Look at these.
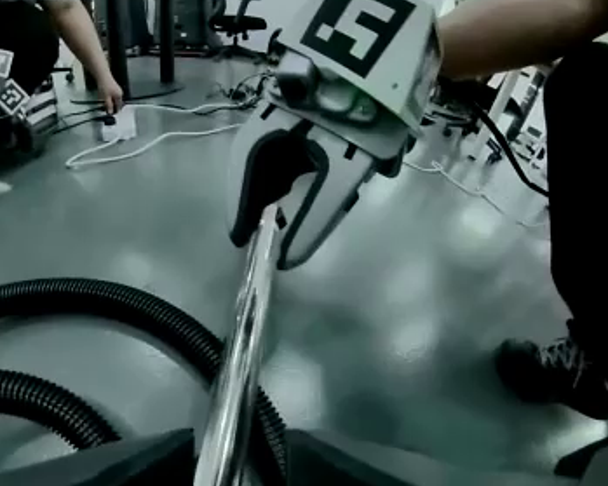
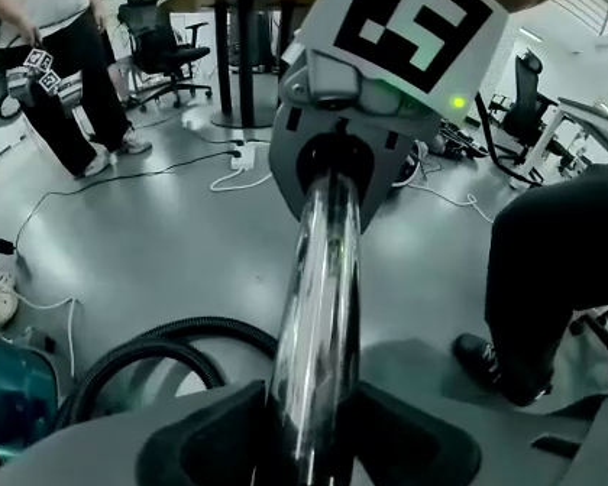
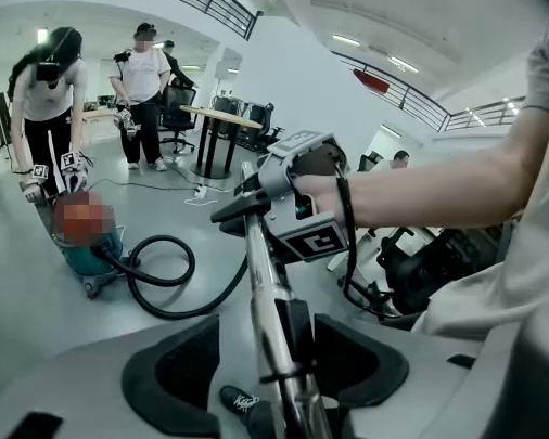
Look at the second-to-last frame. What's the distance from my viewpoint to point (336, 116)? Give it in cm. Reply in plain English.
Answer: Estimated at 14.3 centimetres.
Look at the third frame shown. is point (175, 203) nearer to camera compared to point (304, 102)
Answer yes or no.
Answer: Yes.
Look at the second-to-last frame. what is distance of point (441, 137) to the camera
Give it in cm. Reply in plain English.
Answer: Point (441, 137) sits about 126.0 centimetres away.
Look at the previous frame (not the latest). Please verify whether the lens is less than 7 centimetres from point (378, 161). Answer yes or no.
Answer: No.
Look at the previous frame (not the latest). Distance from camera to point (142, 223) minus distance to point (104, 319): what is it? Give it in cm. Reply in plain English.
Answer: 23.7 centimetres more distance.
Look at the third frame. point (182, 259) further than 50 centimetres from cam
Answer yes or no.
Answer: Yes.
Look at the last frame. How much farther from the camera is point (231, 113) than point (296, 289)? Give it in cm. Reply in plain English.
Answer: It's 270.5 centimetres deeper.
